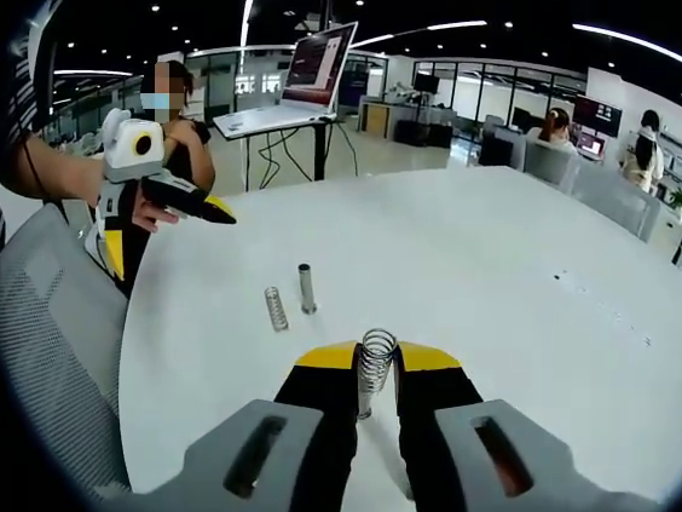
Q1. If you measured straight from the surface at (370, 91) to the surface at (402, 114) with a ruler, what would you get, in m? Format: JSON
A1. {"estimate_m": 1.159}

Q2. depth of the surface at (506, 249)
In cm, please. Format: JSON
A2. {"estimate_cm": 39.5}

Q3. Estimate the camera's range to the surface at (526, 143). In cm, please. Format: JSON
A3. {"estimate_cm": 132.2}

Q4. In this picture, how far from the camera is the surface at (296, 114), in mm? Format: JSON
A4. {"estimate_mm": 580}

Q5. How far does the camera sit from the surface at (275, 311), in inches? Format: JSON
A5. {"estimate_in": 10.7}

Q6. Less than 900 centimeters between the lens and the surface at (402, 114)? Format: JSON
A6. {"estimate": true}

